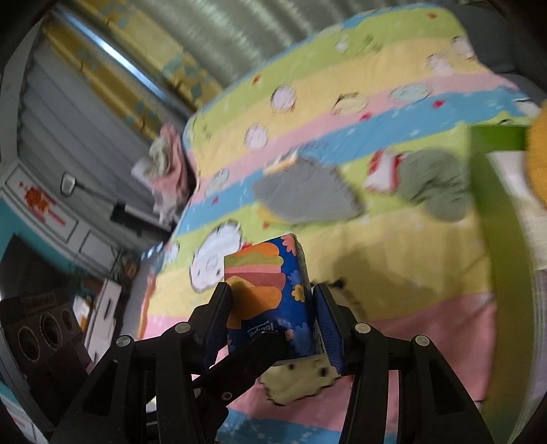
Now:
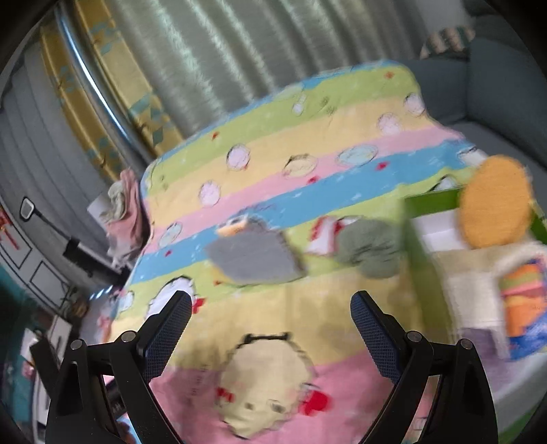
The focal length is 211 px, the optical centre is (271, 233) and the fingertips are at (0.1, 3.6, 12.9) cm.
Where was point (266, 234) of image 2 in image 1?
[319, 170]
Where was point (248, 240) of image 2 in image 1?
[299, 176]
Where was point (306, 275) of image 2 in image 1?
[365, 214]
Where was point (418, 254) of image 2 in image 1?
[493, 196]
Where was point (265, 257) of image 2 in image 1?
[318, 193]
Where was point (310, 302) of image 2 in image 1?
[370, 244]
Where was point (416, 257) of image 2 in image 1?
[488, 200]
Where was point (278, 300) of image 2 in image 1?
[334, 242]
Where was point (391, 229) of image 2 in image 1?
[459, 164]
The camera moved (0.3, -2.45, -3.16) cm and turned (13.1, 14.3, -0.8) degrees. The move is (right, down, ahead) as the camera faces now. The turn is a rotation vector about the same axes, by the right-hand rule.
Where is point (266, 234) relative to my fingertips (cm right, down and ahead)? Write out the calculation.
Same point in image 1: (319, 170)
Lens distortion: too large to triangulate
Depth by eye ~ 34.7 cm
Right of the camera = (x - centre x) * depth / focal length = (266 - 271) * 34.7 / 211 = -0.8 cm
Down from the camera = (y - centre y) * depth / focal length = (234 - 233) * 34.7 / 211 = 0.2 cm
From the fingertips = (right, down, depth) - fingertips = (-0.8, 0.2, 34.7) - (0.1, 3.6, 12.9) = (-0.9, -3.4, 21.8) cm
Would the fingertips close on that exact spot? no
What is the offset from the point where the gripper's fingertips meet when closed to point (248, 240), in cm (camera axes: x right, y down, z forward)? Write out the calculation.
Same point in image 1: (299, 176)
Lens distortion: too large to triangulate
Depth by eye ~ 33.3 cm
Right of the camera = (x - centre x) * depth / focal length = (248 - 271) * 33.3 / 211 = -3.6 cm
Down from the camera = (y - centre y) * depth / focal length = (240 - 233) * 33.3 / 211 = 1.1 cm
From the fingertips = (right, down, depth) - fingertips = (-3.6, 1.1, 33.3) - (0.1, 3.6, 12.9) = (-3.7, -2.5, 20.4) cm
Would the fingertips close on that exact spot? no
